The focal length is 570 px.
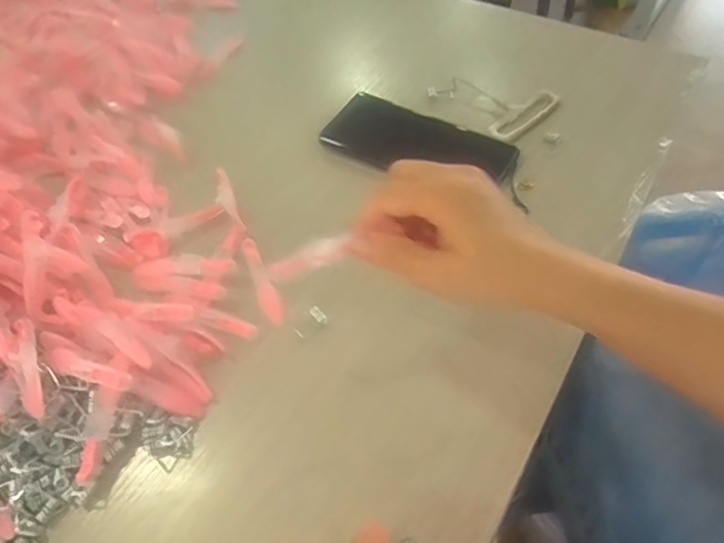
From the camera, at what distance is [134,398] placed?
363 millimetres

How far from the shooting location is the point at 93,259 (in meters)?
0.436

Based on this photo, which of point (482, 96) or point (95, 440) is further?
point (482, 96)

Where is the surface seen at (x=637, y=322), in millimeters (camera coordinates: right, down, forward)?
(139, 26, 286)

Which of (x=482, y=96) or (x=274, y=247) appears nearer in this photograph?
(x=274, y=247)

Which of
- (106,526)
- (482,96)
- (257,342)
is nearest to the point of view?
(106,526)

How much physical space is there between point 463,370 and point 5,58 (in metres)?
0.566

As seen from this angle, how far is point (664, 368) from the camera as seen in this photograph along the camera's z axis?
29.9 centimetres

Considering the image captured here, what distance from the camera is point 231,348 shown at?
0.387 metres

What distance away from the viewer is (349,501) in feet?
1.088

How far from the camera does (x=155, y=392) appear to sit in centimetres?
36.2

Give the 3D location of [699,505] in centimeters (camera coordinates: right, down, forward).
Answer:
(21.4, 14.8, 35.7)

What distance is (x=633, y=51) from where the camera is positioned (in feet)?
1.799

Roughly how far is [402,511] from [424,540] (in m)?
0.020

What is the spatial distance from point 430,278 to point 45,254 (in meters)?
0.284

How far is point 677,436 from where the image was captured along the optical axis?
1.176 feet

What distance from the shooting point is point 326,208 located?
1.515ft

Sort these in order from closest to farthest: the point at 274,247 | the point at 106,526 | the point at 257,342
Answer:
the point at 106,526 < the point at 257,342 < the point at 274,247

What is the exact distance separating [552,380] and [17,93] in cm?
54.6

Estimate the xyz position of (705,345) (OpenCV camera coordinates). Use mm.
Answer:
(172, 37, 283)

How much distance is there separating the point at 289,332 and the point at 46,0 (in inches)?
21.69

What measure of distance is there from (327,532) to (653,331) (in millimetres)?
206

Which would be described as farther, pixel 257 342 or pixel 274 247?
pixel 274 247
